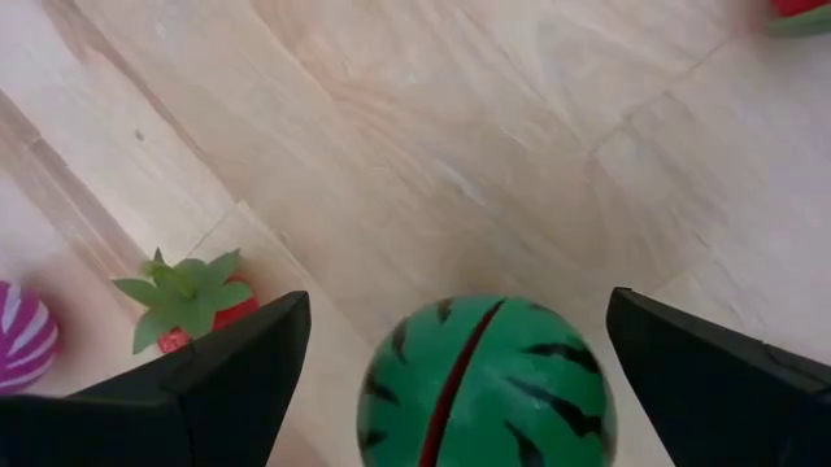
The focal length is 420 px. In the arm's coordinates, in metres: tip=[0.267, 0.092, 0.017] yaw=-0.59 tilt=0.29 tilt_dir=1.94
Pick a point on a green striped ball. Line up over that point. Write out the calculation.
Green striped ball: pixel (487, 382)
Spot straight below the gripper: (457, 307)
Gap right in the image ≈ 0.010 m
Gap up in the image ≈ -0.010 m
Image right, in the arm's axes = (cos(yaw), sin(yaw)) = (cos(-0.59), sin(-0.59)) = (0.831, -0.556)
Image up, in the arm's axes = (-sin(yaw), cos(yaw)) = (0.556, 0.831)
Move = gap right · image right + gap up · image up = 0.010 · (0.831, -0.556) + (-0.010) · (0.556, 0.831) = (0.003, -0.014) m
Target = tip + move = (0.267, 0.092) + (0.003, -0.014) = (0.270, 0.078) m
Length of the move = √(0.003² + (-0.014)²) = 0.014 m
Lined up before moving (within 0.02 m)? 0.014 < 0.02, so yes
